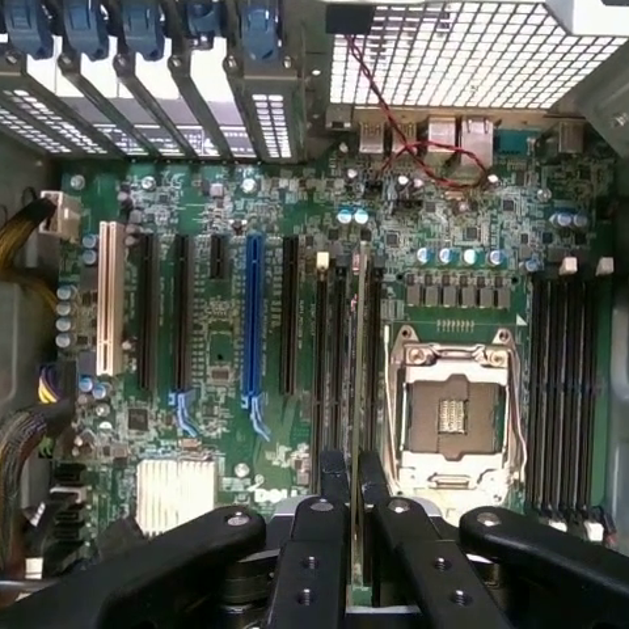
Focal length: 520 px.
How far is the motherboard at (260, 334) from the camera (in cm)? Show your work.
Actual size: about 31.4 cm
Edge pixels: (56, 345), (607, 318)
Size in pixels = sqrt((607 - 56)^2 + (345 - 318)^2) = 552 px
Distance = focal length * actual size / size in pixels = 520 * 31.4 / 552 = 29.6 cm
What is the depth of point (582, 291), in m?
0.293
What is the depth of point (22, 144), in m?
0.271
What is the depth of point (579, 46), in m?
0.195
